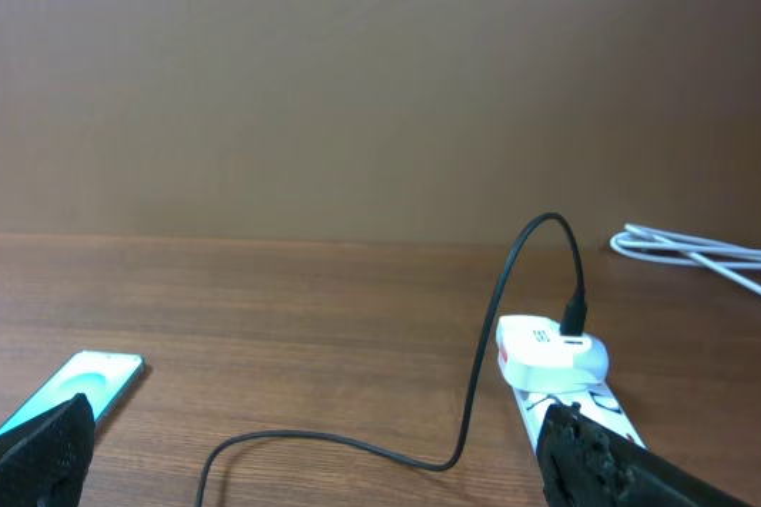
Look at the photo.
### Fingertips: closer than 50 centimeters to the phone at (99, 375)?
Yes

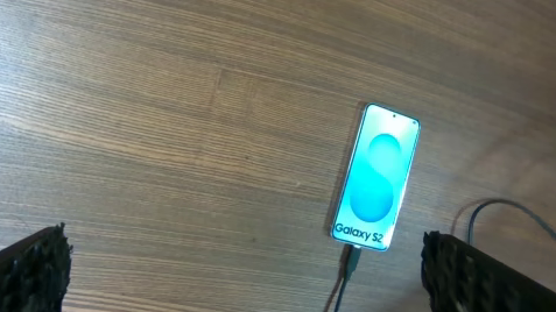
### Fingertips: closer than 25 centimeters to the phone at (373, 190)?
No

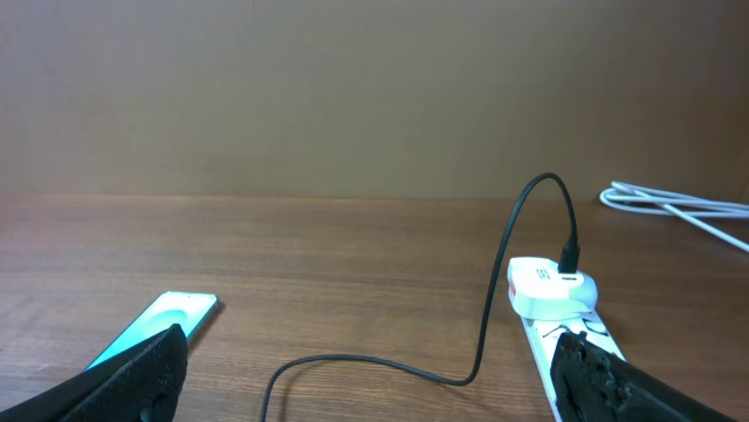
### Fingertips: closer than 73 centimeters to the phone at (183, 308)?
Yes

